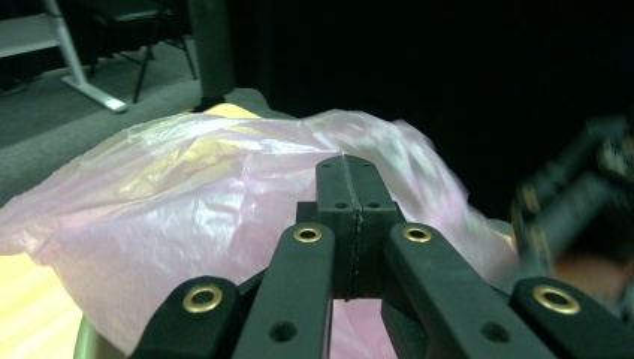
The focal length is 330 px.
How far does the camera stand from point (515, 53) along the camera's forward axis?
81.0 centimetres

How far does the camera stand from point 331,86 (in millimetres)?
1260

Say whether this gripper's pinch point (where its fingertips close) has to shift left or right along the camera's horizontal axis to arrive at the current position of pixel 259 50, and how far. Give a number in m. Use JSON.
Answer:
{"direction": "left", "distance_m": 0.268}

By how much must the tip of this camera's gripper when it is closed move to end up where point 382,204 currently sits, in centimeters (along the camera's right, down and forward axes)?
(0.8, -0.1, -2.7)

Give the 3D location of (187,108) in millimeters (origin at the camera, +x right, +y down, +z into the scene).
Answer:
(-725, -399, 1813)

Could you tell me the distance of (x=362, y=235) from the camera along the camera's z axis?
8.4 cm

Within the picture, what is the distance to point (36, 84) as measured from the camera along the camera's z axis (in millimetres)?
1800

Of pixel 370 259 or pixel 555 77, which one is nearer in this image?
pixel 370 259

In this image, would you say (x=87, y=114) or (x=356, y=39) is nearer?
(x=356, y=39)

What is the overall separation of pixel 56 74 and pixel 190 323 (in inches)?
97.44

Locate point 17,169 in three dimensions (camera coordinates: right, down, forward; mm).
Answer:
(-1233, -41, 1324)

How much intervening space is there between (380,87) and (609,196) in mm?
1028

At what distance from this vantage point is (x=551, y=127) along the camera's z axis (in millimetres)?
825

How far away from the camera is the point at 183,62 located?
2235 millimetres

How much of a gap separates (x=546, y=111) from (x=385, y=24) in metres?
0.519

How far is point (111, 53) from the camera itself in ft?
6.792

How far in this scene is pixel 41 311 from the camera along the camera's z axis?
32.2cm

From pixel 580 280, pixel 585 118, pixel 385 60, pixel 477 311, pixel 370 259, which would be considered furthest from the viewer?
pixel 385 60

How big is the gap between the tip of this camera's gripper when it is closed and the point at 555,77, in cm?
90.9

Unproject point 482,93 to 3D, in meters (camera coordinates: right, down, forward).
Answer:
(0.460, -0.240, 0.900)

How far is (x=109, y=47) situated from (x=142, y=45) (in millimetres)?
220

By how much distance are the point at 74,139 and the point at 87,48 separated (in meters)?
0.780

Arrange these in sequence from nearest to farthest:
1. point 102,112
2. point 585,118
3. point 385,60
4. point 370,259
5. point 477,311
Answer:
point 477,311 → point 370,259 → point 585,118 → point 385,60 → point 102,112

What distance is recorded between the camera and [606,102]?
0.741m

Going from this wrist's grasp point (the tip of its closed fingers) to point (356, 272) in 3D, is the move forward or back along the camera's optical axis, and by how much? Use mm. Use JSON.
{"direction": "back", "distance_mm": 27}

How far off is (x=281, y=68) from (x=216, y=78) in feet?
1.148

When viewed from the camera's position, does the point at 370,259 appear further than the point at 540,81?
No
